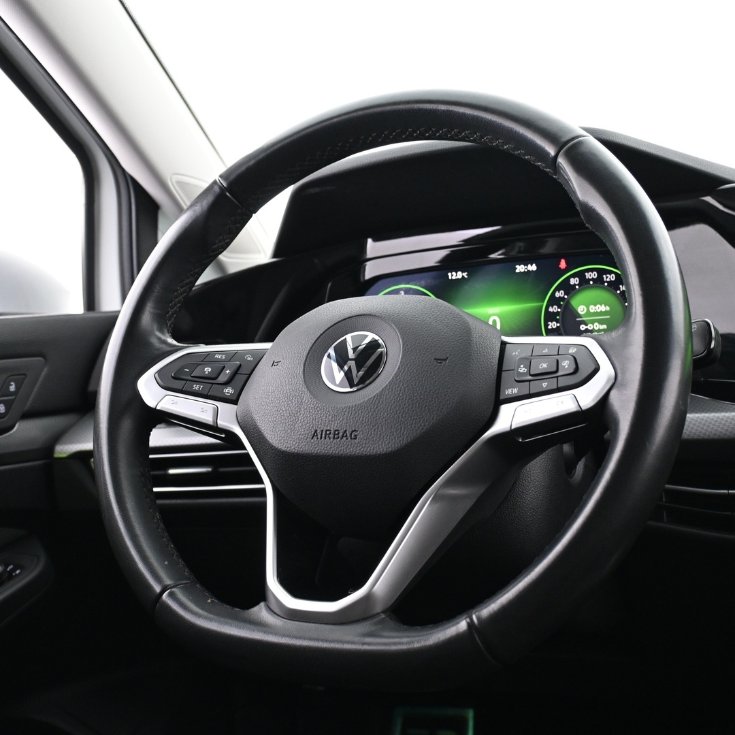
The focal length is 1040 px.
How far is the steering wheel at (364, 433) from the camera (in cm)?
62.1
